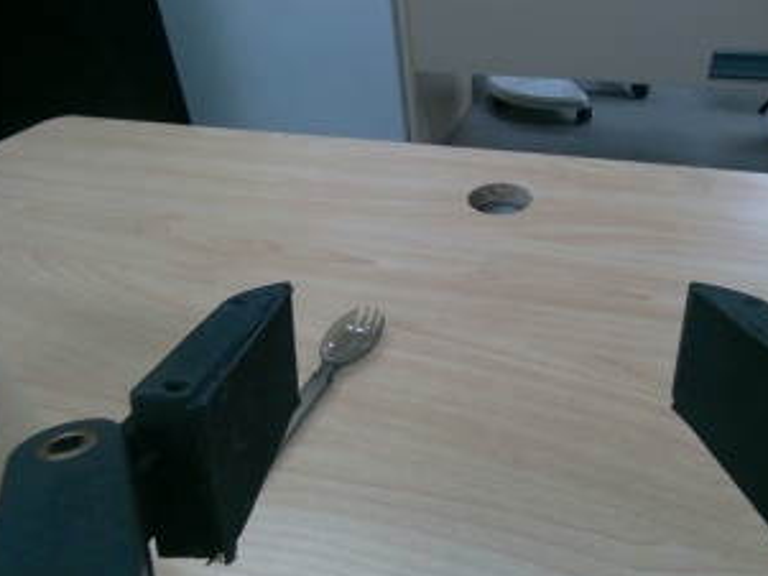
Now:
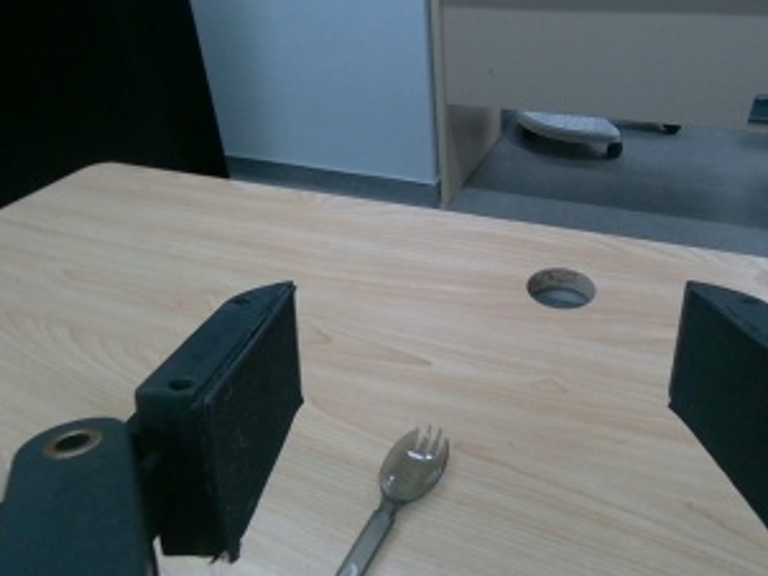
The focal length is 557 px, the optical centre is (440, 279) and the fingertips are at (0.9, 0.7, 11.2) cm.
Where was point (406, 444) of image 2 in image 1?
[346, 322]
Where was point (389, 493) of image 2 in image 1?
[327, 358]
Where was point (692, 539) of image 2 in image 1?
[601, 382]
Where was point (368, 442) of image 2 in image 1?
[312, 325]
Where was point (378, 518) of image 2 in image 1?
[317, 379]
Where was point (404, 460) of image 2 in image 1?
[343, 332]
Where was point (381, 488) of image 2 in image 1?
[321, 355]
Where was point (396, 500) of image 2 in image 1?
[334, 364]
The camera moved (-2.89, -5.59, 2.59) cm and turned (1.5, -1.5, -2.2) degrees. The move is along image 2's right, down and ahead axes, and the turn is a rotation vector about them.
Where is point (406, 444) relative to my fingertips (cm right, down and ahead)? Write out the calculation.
Match in image 1: (346, 322)
Lens distortion: small
Corrected for the turn = (346, 322) rotated by (-1.5, 1.5, 2.2) degrees = (359, 333)
Shift in y = 333 - 444 = -111 px
Pixels from centre = 333 - 279 = 54 px
Depth = (focal length × move down - pixels from centre × move ahead) / shift = (557 × (-5.59) - 54 × 2.59) / (-111) = (-3113.63 - 139.86) / (-111) = -3253.49 / (-111) = 29.3 cm
Right of the camera = (x - centre x) × depth / focal length = (406 - 440) × 29.3 / 557 = -1.8 cm
Down from the camera = (y - centre y) × depth / focal length = (444 - 279) × 29.3 / 557 = 8.7 cm
Offset = (right, down, depth) - fingertips = (-1.8, 8.7, 29.3) - (0.9, 0.7, 11.2) = (-2.7, 8.0, 18.1) cm
Would closing now pinch that exact spot? no
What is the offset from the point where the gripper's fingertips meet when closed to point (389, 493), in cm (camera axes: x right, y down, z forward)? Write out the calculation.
Match in image 1: (327, 358)
Lens distortion: small
Corrected for the turn = (327, 358) rotated by (-1.5, 1.5, 2.2) degrees = (338, 368)
Shift in y = 368 - 493 = -125 px
Pixels from centre = 368 - 279 = 89 px
Depth = (focal length × move down - pixels from centre × move ahead) / shift = (557 × (-5.59) - 89 × 2.59) / (-125) = (-3113.63 - 230.51) / (-125) = -3344.14 / (-125) = 26.8 cm
Right of the camera = (x - centre x) × depth / focal length = (389 - 440) × 26.8 / 557 = -2.5 cm
Down from the camera = (y - centre y) × depth / focal length = (493 - 279) × 26.8 / 557 = 10.3 cm
Offset = (right, down, depth) - fingertips = (-2.5, 10.3, 26.8) - (0.9, 0.7, 11.2) = (-3.4, 9.6, 15.6) cm
Would closing now pinch that exact spot? no
